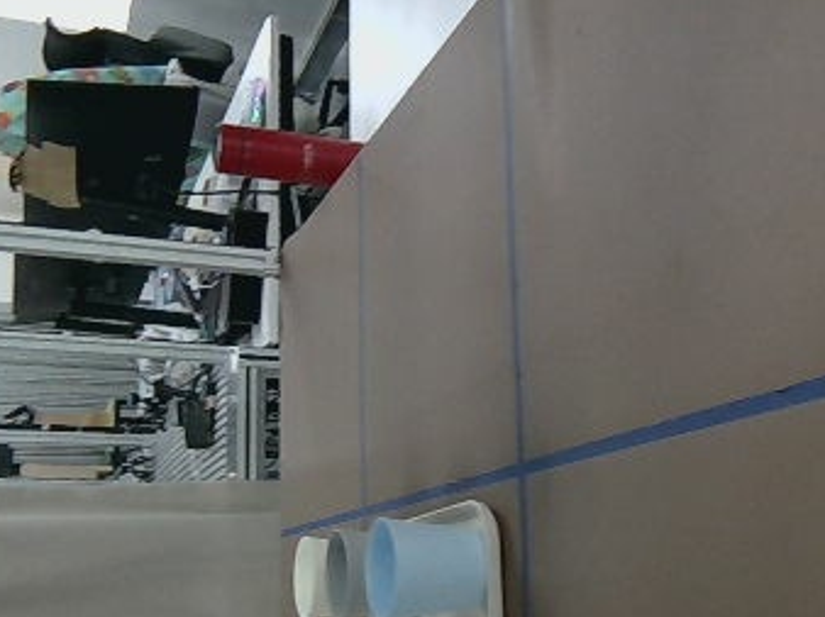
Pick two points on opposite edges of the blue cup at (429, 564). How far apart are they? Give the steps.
Actual span ≈ 6.7 cm
Edge pixels: (429, 523), (429, 615)
Span in pixels = 615 - 523 = 92 px
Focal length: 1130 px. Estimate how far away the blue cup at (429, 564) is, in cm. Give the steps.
Depth = focal length × actual span / span in pixels = 1130 × 6.7 / 92 = 82.3 cm
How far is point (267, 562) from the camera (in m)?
2.111
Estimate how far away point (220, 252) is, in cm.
156.6
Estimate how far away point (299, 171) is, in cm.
145.5
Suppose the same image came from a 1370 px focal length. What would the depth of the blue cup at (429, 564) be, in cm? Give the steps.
Depth = focal length × actual span / span in pixels = 1370 × 6.7 / 92 = 99.8 cm
